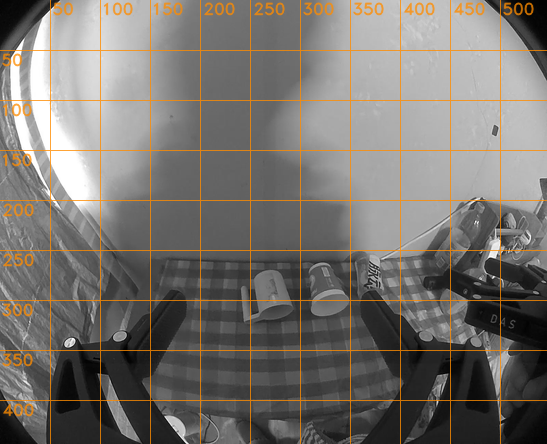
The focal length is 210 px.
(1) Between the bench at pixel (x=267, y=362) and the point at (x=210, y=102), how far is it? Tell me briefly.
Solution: They're about 507mm apart.
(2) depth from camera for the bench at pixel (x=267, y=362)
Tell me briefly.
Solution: It's about 378mm away.
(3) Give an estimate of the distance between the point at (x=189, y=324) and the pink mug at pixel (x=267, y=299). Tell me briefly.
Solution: I get 202mm.
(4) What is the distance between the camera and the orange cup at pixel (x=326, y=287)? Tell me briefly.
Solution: About 430mm.
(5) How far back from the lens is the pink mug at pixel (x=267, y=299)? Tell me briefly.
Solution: It's roughly 418mm from the lens.
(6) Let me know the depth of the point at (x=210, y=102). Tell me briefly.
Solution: The camera is 290mm from the point at (x=210, y=102).
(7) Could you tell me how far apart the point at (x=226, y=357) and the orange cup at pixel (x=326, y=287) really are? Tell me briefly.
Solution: 265mm or so.
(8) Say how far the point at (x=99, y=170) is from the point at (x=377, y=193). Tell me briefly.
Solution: Around 648mm, point to point.
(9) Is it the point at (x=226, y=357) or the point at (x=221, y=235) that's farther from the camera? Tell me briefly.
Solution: The point at (x=221, y=235).
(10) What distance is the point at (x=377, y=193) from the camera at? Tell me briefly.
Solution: That's 421mm.
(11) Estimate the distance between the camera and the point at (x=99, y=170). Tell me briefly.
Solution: It's roughly 355mm from the lens.
